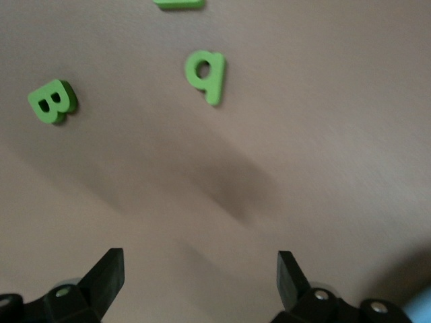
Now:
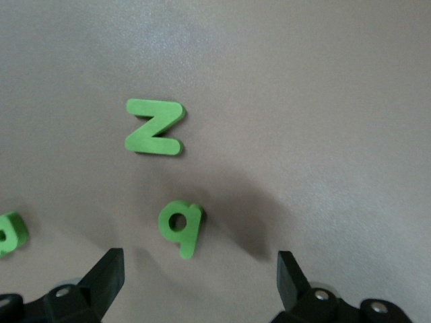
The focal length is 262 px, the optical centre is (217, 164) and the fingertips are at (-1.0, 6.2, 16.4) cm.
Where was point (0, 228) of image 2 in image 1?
[55, 91]
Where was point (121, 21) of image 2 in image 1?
out of view
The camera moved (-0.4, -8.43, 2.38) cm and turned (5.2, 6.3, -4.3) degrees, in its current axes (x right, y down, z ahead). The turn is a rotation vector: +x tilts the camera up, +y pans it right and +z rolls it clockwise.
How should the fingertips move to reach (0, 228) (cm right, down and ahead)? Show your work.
Match in image 1: (55, 91)
Lens distortion: small
Corrected for the turn = (55, 91) rotated by (-5.2, -6.3, 4.3) degrees = (22, 98)
Parallax in y = 98 - 228 = -130 px
Pixels from centre = 98 - 164 = -66 px
Depth = (focal length * move down - pixels from centre * move ahead) / parallax = (262 * (-8.43) - (-66) * 2.38) / (-130) = (-2208.66 - (-157.08)) / (-130) = -2051.58 / (-130) = 15.8 cm
Right of the camera: about -13.3 cm
Down from the camera: about 3.9 cm
Offset = (right, down, depth) - fingertips = (-13.3, 3.9, 15.8) - (-1.0, 6.2, 16.4) = (-12.3, -2.3, -0.6) cm
Is that point where the fingertips would close? no
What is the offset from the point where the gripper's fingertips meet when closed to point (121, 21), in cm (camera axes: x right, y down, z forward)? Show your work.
Match in image 1: out of view, so can't triangulate
Depth: about 14.6 cm
Right of the camera = (x - centre x) * depth / focal length = (121 - 217) * 14.6 / 262 = -5.3 cm
Down from the camera = (y - centre y) * depth / focal length = (21 - 164) * 14.6 / 262 = -8.0 cm
Offset = (right, down, depth) - fingertips = (-5.3, -8.0, 14.6) - (-1.0, 6.2, 16.4) = (-4.3, -14.2, -1.8) cm
Is that point where the fingertips would close? no
